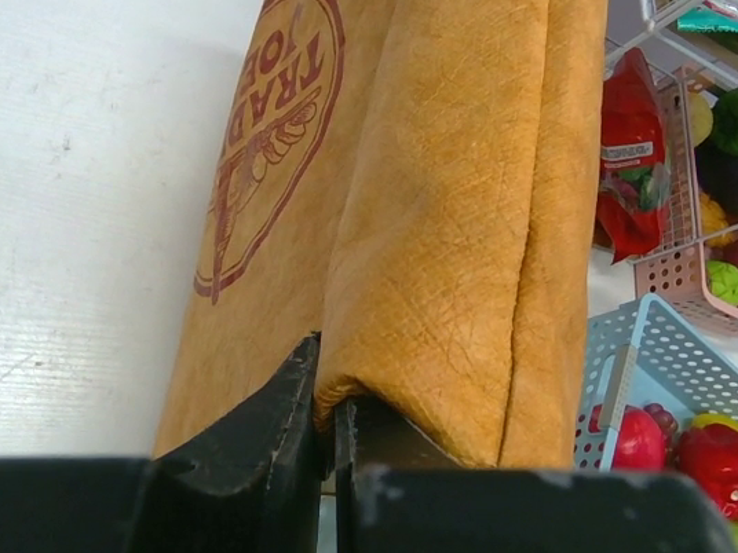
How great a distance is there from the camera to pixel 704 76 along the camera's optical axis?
0.723m

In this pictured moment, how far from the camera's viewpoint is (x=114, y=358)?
1.238ft

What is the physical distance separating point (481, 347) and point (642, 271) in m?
0.636

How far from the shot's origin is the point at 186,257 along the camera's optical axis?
42.0 cm

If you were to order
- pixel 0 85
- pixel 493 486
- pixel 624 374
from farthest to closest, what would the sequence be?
pixel 624 374 > pixel 0 85 > pixel 493 486

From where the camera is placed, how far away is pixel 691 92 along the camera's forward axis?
732mm

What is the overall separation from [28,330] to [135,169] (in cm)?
13.2

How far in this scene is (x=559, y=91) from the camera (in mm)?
124

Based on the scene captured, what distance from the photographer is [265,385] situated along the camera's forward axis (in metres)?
0.109

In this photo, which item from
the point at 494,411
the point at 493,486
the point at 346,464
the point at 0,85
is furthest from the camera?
the point at 0,85

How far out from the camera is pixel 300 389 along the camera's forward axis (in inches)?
4.28

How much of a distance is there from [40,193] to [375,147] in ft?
1.096

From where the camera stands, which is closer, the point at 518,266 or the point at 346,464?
the point at 346,464

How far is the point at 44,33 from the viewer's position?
1.338 feet

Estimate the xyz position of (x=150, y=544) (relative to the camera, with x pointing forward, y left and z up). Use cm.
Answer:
(3.7, 1.4, -1.7)

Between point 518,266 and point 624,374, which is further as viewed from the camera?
point 624,374

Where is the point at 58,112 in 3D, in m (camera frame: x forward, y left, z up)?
(0.399, 0.211, 0.112)

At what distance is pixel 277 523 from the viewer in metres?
0.067

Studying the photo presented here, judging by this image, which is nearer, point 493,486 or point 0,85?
point 493,486

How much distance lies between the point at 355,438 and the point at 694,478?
0.580 meters

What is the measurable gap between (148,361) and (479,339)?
0.332 m

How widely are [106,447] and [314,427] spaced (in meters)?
0.308

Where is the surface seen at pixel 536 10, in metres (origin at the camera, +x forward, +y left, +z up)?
(0.126, -0.035, 0.055)
